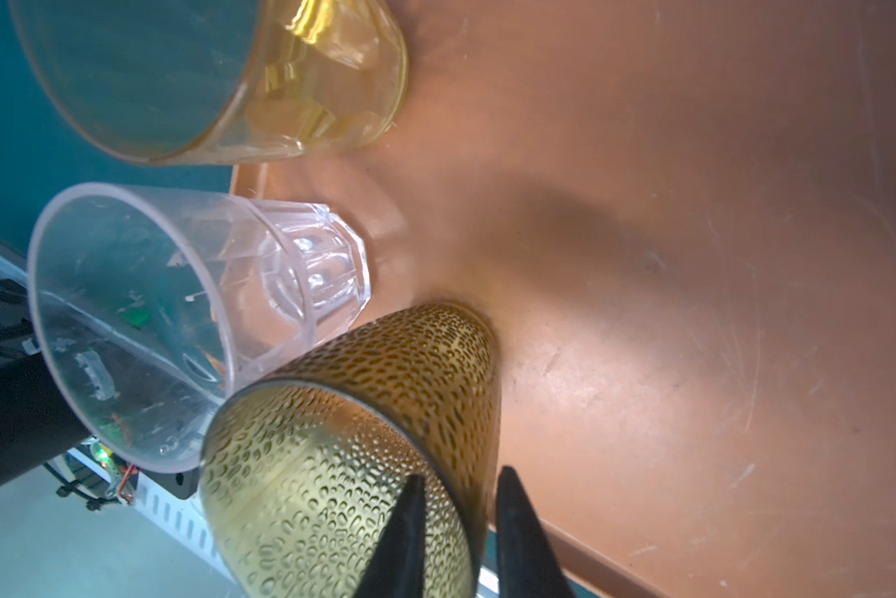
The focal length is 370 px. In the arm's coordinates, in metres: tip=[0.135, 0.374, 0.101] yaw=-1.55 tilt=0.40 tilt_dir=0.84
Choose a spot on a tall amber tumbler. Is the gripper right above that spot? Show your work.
Tall amber tumbler: at (384, 406)
Where the gripper would land: (500, 359)
Offset right in the picture ≈ -0.011 m
Offset up in the picture ≈ 0.026 m (as if seen from straight overhead; perspective puts the point's pixel below the landing spot)
Picture right, in the arm's axes = (cos(yaw), sin(yaw)) = (cos(-1.55), sin(-1.55)) = (0.021, -1.000)
Picture up, in the arm's axes = (-sin(yaw), cos(yaw)) = (1.000, 0.021)
Move = offset right × picture right + offset up × picture up = -0.011 × (0.021, -1.000) + 0.026 × (1.000, 0.021) = (0.026, 0.012) m
New position = tip + move = (0.135, 0.374) + (0.026, 0.012) = (0.161, 0.386) m
Distance to move = √(0.026² + 0.012²) = 0.029 m
Lined up (within 0.02 m)? 0.029 ≥ 0.02, so no
